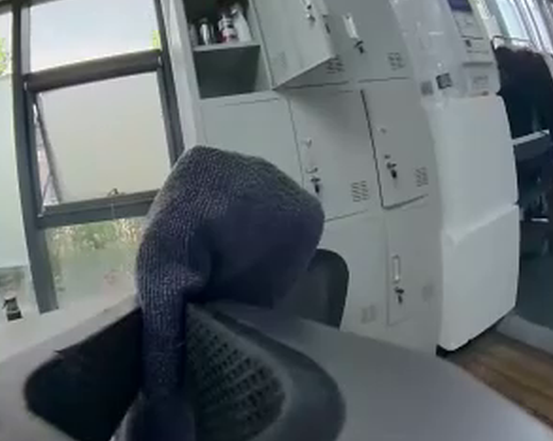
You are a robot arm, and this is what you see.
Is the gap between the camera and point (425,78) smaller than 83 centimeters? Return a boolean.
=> false
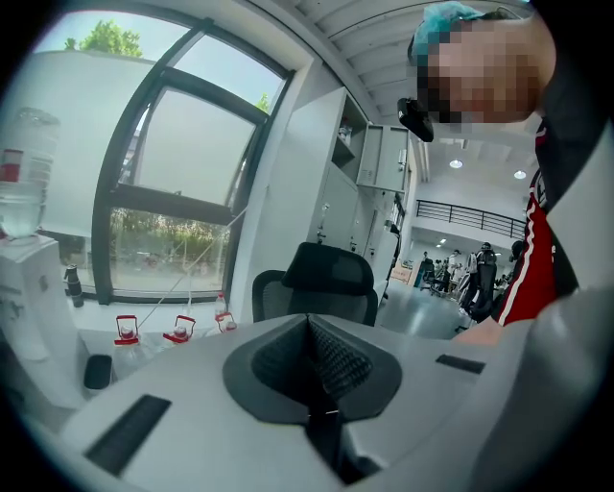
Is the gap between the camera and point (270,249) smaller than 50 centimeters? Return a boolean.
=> false
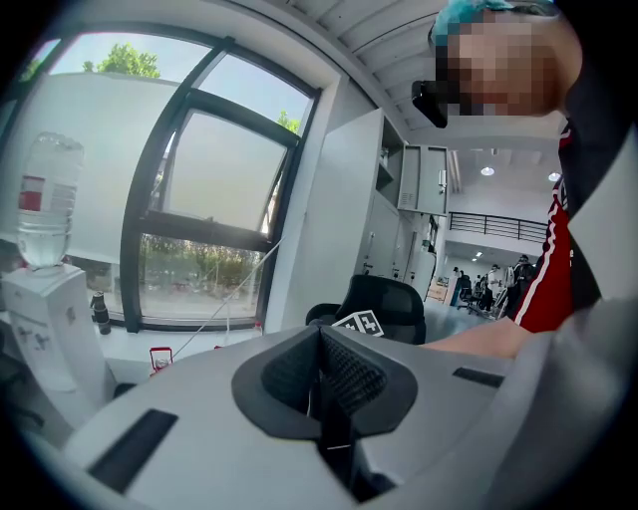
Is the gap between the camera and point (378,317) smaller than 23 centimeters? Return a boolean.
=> false
